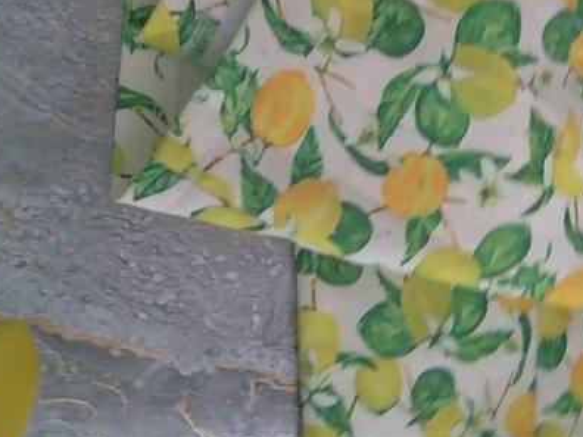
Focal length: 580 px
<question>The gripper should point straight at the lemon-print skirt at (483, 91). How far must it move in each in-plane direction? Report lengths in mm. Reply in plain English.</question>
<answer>Needs 53mm right and 2mm up to point at the lemon-print skirt at (483, 91).</answer>
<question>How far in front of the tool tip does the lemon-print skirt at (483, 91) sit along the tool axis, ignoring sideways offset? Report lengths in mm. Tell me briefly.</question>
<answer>Estimated 113mm.</answer>
